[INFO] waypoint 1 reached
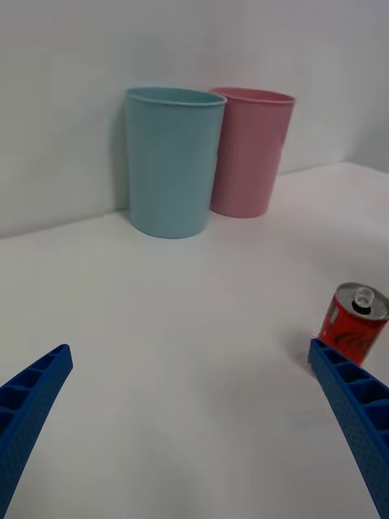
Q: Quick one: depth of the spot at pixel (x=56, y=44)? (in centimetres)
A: 45
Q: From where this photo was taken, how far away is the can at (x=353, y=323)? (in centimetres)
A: 29
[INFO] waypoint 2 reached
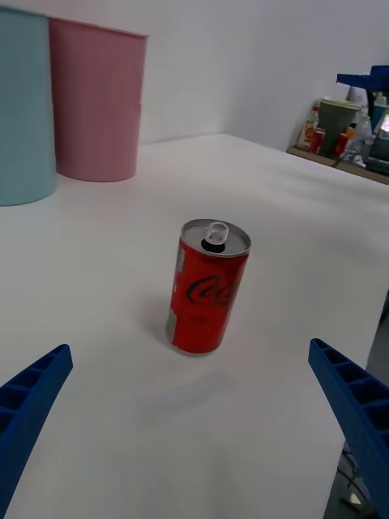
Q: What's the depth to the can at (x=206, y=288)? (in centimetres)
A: 23
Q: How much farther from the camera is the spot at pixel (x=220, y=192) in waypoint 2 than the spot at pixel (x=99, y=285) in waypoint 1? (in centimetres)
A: 15
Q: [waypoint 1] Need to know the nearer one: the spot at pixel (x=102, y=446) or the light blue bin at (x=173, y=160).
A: spot at pixel (x=102, y=446)
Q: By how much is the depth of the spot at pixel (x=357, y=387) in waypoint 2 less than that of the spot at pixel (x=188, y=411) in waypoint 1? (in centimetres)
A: 19
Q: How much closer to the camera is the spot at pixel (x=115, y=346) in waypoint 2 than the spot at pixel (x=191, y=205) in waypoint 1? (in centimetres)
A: 28
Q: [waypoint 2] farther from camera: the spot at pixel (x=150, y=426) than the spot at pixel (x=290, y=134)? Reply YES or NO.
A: NO.
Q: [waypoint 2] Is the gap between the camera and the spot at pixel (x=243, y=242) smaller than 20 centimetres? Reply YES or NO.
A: NO.
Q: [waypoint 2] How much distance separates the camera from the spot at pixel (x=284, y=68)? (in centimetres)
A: 116
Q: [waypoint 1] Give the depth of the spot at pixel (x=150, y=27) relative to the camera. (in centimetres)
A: 51
